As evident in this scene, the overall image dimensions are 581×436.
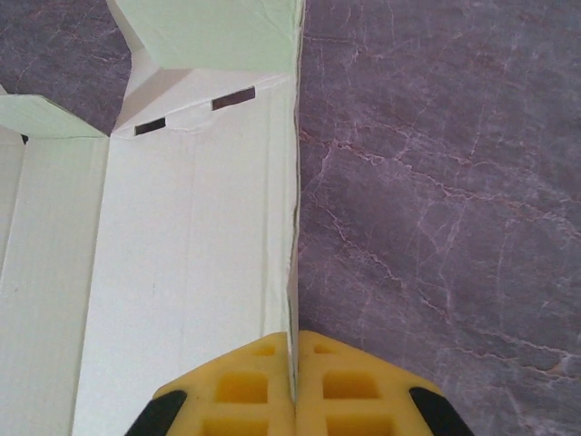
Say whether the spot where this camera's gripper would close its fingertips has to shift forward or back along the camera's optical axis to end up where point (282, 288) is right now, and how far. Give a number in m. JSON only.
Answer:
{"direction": "forward", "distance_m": 0.053}

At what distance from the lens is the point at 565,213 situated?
17.1cm

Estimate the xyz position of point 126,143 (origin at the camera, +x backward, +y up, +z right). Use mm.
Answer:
(-166, 34, -79)

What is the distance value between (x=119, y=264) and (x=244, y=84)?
10.0 cm

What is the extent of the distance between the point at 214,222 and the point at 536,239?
150 mm

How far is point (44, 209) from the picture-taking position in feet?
0.508

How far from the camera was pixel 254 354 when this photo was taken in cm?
7.8

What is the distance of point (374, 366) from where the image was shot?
72mm

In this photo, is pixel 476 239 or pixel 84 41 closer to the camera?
pixel 476 239

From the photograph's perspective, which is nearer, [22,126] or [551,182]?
[22,126]

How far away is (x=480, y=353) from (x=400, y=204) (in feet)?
0.241

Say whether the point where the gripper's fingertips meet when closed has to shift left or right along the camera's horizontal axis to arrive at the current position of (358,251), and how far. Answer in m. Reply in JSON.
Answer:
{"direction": "right", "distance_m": 0.029}

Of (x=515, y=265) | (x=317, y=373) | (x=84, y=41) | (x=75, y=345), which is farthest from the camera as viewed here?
(x=84, y=41)

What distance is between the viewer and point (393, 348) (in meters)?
0.152

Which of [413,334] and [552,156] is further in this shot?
[552,156]

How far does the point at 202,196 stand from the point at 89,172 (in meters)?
0.054

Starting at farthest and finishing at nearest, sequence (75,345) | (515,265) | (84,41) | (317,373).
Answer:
(84,41)
(515,265)
(75,345)
(317,373)

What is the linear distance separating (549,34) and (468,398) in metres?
0.204

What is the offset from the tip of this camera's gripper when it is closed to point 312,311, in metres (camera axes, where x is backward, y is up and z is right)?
(-0.062, -0.007, 0.008)

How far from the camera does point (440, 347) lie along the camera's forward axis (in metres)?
0.152

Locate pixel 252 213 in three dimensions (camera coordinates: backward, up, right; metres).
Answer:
(-0.156, 0.000, -0.018)

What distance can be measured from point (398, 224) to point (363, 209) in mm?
18

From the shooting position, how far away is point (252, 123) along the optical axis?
0.168 m

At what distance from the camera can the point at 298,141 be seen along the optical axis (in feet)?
0.563

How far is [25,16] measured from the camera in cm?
20.0

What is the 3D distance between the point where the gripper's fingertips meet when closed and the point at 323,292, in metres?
0.066

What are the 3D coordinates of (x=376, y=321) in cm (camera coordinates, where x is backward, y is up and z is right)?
(-15.5, -4.6, 3.6)
